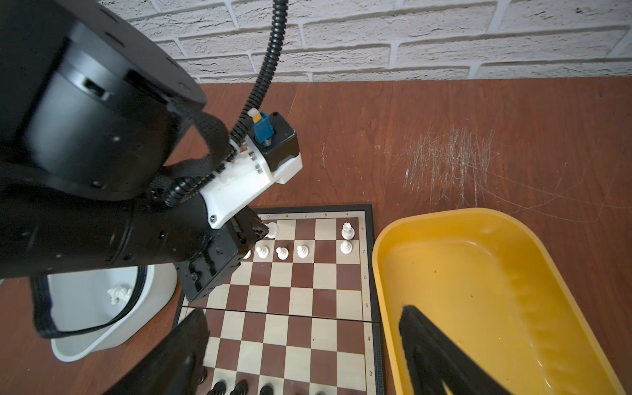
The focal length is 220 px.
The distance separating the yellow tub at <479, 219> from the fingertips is 25.6 centimetres.
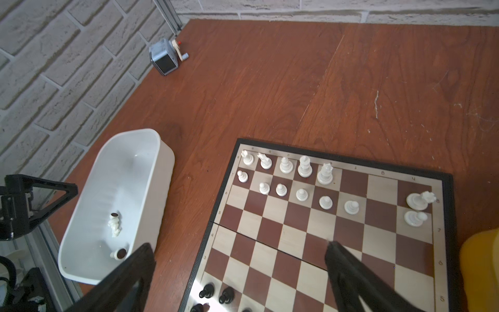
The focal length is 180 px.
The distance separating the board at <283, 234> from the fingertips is 17.1 centimetres.
